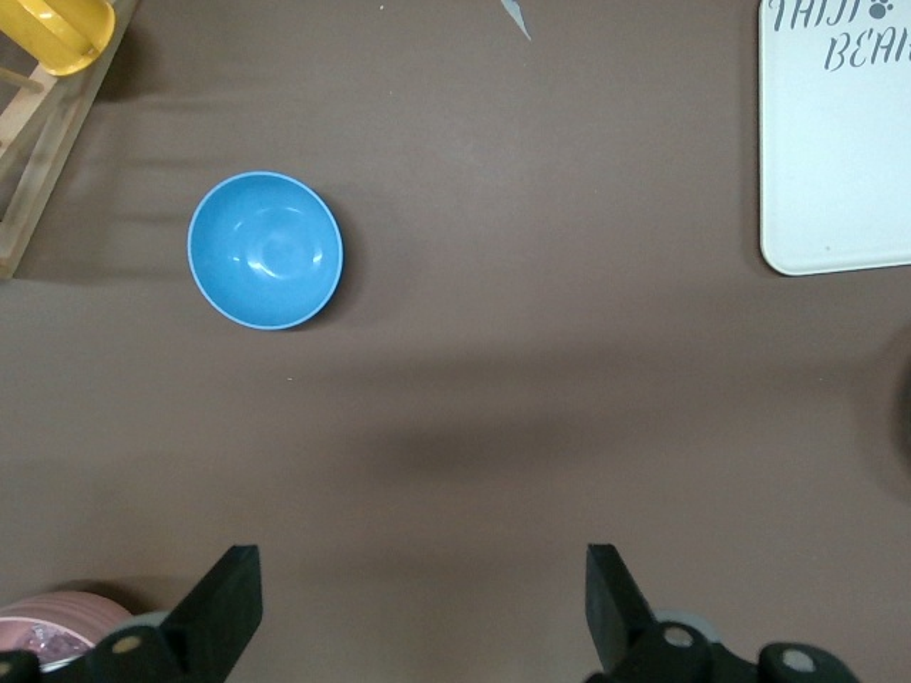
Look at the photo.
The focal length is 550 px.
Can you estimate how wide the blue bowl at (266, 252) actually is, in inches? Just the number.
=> 5.3
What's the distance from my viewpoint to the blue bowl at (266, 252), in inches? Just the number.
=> 20.2
